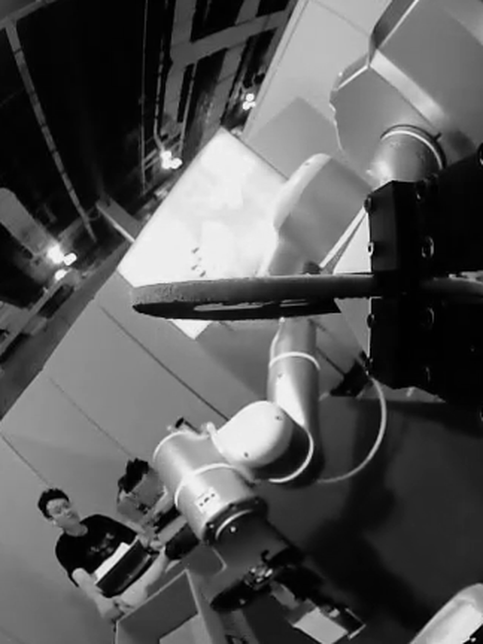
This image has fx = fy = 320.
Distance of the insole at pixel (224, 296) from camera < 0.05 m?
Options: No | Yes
No
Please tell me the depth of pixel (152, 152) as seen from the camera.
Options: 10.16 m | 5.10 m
5.10 m
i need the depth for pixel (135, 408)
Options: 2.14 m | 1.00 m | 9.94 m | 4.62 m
2.14 m
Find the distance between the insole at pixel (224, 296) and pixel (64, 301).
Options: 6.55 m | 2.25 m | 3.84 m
6.55 m
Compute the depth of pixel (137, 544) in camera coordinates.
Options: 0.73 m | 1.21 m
1.21 m
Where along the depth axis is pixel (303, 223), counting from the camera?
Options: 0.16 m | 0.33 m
0.33 m
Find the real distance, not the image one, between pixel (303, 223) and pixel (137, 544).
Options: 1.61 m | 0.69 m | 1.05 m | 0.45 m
1.61 m
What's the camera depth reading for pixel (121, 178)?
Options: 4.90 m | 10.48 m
4.90 m
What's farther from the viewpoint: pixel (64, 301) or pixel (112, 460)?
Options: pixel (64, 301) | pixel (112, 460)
pixel (64, 301)
